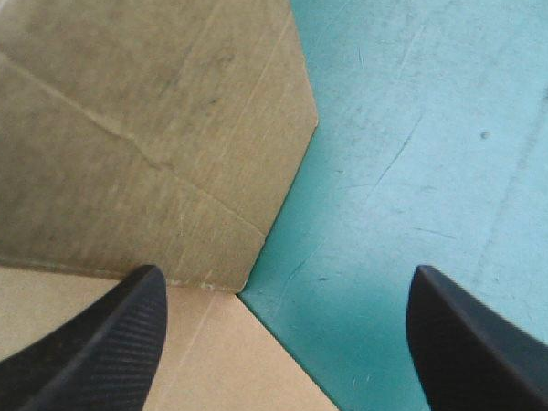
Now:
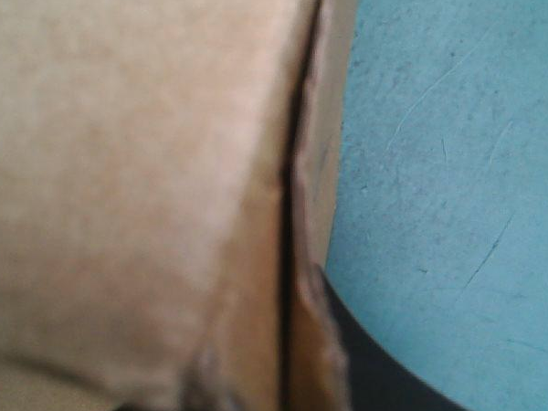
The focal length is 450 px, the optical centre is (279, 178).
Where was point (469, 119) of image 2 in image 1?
[384, 26]
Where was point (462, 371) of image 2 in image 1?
[374, 258]
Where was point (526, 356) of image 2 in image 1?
[434, 242]
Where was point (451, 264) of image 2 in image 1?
[365, 163]
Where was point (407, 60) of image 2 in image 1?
out of view
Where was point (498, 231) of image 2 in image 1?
[409, 129]
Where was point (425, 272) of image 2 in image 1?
[341, 172]
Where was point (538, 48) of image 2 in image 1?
out of view
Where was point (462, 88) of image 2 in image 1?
out of view
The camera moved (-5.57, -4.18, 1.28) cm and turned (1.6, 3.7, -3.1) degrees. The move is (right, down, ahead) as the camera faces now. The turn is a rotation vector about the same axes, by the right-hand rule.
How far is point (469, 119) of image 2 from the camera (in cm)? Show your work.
In image 1: (384, 26)
Lens distortion: small
Without the rotation = (384, 26) rotated by (-1.6, -3.7, 3.1) degrees = (361, 47)
Parallax in x = 361 − 469 = -108 px
Pixels from centre = 361 − 279 = 82 px
Depth = (focal length × move right − pixels from centre × move ahead) ÷ parallax = (450 × (-5.57) − 82 × 1.28) ÷ (-108) = (-2506.5 − 104.96) ÷ (-108) = -2611.46 ÷ (-108) = 24.2 cm
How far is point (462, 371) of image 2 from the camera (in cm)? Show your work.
In image 1: (374, 258)
Lens distortion: small
Without the rotation = (374, 258) rotated by (-1.6, -3.7, 3.1) degrees = (340, 274)
Parallax in x = 340 − 462 = -122 px
Pixels from centre = 340 − 279 = 61 px
Depth = (focal length × move right − pixels from centre × move ahead) ÷ parallax = (450 × (-5.57) − 61 × 1.28) ÷ (-122) = (-2506.5 − 78.08) ÷ (-122) = -2584.58 ÷ (-122) = 21.2 cm
